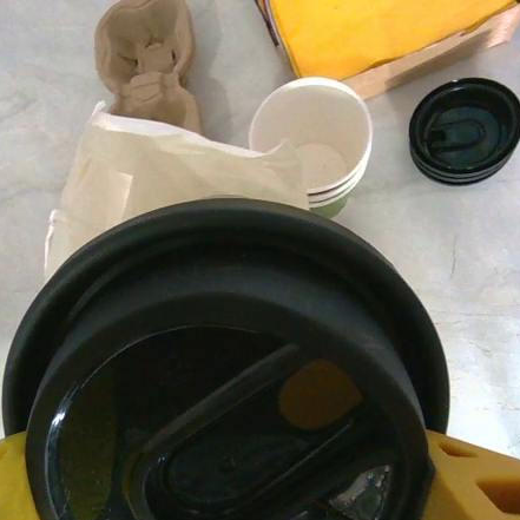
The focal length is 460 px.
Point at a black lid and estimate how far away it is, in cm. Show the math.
Pixel: (466, 126)
Edge pixels: (466, 79), (466, 183)
Size in the image = 183 − 79 = 104 px
Actual size ≈ 9.2 cm
Depth = focal length × actual size / size in the image = 460 × 9.2 / 104 = 40.7 cm
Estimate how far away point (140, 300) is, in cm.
7.6
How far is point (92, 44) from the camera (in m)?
0.556
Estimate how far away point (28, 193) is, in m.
0.552
